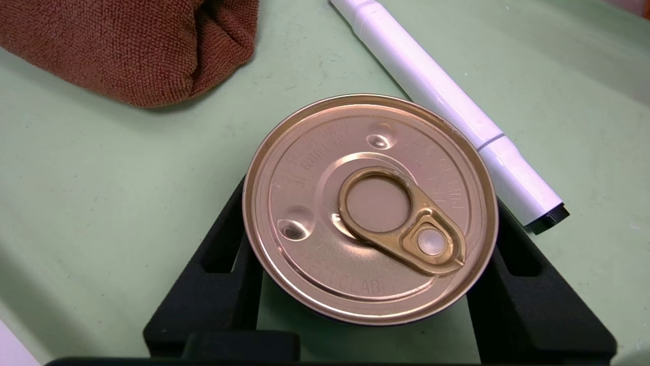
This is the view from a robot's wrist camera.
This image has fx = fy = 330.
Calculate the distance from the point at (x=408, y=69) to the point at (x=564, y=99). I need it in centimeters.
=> About 8.1 cm.
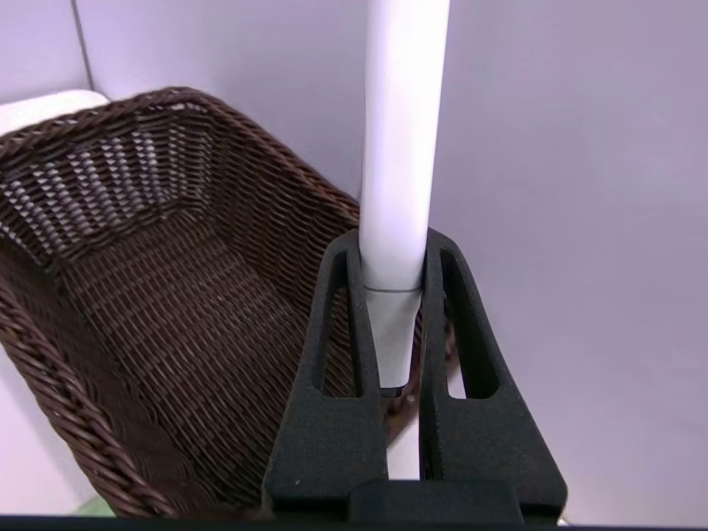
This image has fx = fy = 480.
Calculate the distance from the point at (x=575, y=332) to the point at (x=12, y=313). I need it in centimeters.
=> About 27.5 cm.
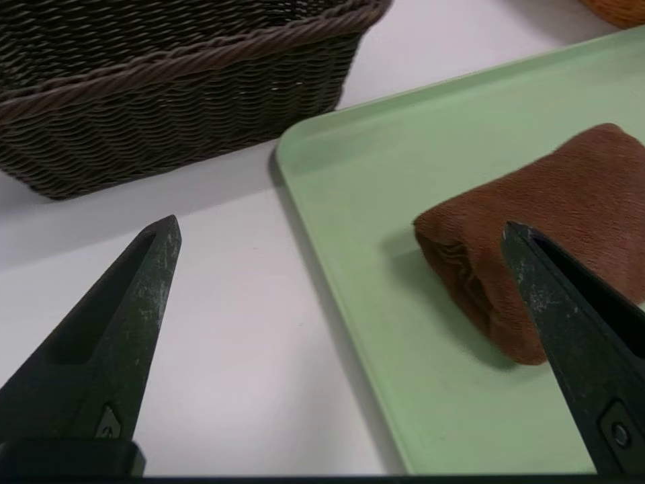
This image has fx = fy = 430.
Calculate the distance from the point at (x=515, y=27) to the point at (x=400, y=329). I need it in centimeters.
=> About 32.8 cm.
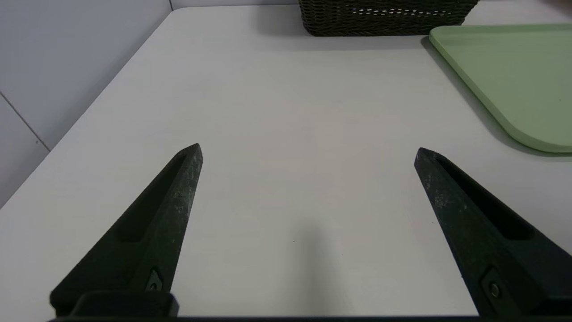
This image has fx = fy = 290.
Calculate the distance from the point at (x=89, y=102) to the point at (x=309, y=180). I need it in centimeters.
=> About 29.1 cm.
